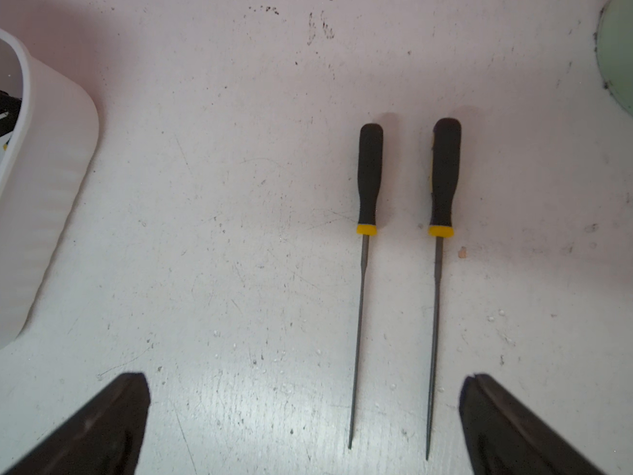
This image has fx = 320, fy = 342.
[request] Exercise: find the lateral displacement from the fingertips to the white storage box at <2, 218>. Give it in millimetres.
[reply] left by 210
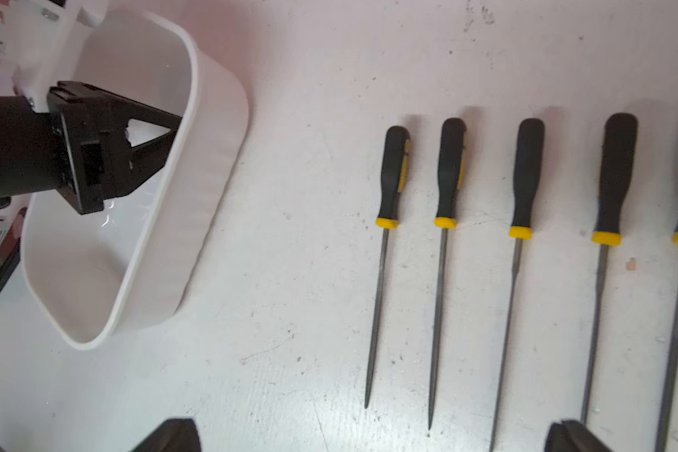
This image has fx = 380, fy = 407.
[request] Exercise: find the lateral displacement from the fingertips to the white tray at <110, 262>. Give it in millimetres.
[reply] left by 277
